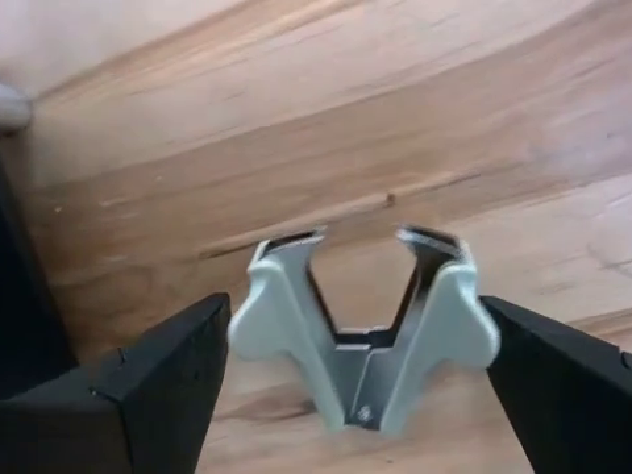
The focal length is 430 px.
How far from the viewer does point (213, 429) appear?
0.133 meters

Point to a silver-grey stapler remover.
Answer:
(354,332)

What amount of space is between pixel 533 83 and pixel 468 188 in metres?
0.029

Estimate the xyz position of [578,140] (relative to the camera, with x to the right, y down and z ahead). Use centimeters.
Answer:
(6.5, -2.4, 10.5)

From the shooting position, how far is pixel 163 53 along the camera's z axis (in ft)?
0.370

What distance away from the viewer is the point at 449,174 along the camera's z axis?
4.32 inches

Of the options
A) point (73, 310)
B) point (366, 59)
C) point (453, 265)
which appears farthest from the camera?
point (73, 310)

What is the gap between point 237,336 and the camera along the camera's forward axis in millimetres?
93

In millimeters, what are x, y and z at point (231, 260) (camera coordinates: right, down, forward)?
(-24, 7, 121)

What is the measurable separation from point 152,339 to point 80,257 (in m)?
0.068

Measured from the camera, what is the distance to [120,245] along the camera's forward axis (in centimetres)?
12.5

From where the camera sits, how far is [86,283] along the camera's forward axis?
0.129 m

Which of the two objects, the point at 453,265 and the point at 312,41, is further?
the point at 312,41

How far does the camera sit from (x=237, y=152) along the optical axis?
0.379 feet

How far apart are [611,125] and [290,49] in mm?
82

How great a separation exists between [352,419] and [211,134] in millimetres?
81

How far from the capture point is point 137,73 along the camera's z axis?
0.115 metres

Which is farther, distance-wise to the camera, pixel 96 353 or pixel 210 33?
pixel 96 353
